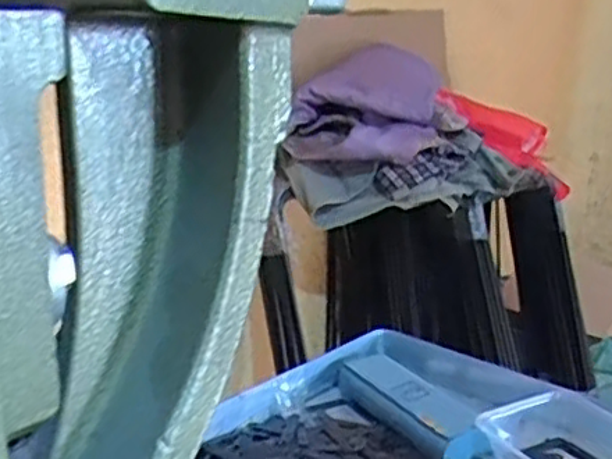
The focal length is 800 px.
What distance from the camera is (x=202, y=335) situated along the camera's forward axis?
224 millimetres

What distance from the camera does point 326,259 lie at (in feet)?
5.937

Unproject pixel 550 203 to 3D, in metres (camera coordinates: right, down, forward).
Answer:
(0.525, -0.055, 1.701)

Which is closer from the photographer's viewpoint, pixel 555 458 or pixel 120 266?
pixel 120 266

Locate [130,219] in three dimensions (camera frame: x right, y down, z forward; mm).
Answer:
(-50, -3, 230)

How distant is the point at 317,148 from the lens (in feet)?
5.194

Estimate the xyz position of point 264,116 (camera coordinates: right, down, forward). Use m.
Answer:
(-0.011, -0.031, 0.222)

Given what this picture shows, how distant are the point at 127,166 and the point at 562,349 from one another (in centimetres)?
171.5

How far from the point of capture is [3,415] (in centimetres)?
18.1

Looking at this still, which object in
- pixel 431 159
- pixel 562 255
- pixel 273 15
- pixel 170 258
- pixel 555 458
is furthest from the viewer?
pixel 562 255

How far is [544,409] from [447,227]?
87.7 cm

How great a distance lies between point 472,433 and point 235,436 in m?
0.195

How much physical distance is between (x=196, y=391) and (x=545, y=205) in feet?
5.183

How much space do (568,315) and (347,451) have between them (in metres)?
1.278

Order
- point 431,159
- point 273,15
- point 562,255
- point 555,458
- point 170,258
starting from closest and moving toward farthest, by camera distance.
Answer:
point 273,15, point 170,258, point 555,458, point 431,159, point 562,255

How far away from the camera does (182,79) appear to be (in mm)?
230

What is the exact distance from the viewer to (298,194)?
5.045ft

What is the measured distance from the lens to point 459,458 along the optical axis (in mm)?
651

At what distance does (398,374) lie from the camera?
0.736 meters

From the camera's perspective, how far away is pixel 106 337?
0.758 ft

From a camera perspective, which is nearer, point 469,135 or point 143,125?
point 143,125

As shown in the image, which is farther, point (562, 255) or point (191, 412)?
point (562, 255)

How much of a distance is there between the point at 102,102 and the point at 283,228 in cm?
131.2
